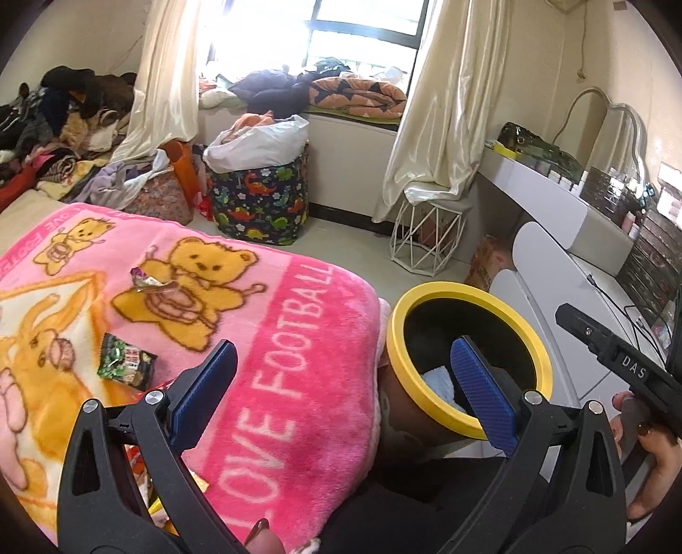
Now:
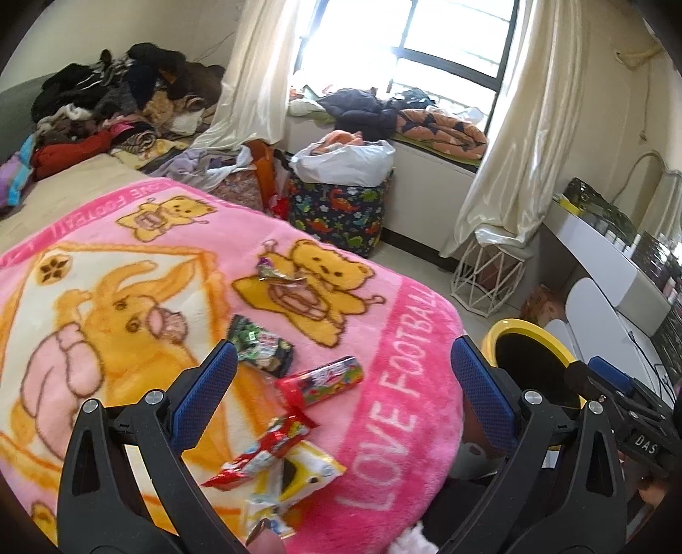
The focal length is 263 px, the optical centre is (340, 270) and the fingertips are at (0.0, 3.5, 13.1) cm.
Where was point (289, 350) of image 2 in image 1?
[150, 362]
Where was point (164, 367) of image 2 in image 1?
[60, 395]
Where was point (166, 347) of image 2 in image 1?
[60, 375]
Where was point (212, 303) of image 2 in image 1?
[94, 325]
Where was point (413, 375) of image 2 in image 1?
[293, 372]
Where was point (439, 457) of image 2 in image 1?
[332, 467]
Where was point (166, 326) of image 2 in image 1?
[62, 355]
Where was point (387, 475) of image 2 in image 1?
[261, 491]
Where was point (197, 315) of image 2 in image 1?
[83, 340]
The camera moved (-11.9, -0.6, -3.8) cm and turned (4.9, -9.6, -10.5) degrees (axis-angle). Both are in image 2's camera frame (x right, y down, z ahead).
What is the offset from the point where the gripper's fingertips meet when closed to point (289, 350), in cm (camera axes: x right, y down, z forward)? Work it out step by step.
Same point in image 1: (150, 362)
Lens distortion: too large to triangulate
Depth by eye ~ 26.4 cm
Right of the camera ~ -5.4 cm
Down from the camera ~ 8.4 cm
Offset = (right, down, depth) - fingertips = (-5.4, 8.4, 26.4) - (0.0, 3.5, 13.1) = (-5.4, 4.9, 13.3) cm
Between the fingers? no
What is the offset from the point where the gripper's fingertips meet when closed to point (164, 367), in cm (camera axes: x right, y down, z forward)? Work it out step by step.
Same point in image 1: (60, 395)
Lens distortion: too large to triangulate
Depth by eye ~ 20.6 cm
Right of the camera ~ -17.6 cm
Down from the camera ~ 9.7 cm
Offset = (right, down, depth) - fingertips = (-17.6, 9.7, 20.6) - (0.0, 3.5, 13.1) = (-17.6, 6.2, 7.5) cm
Between the fingers? no
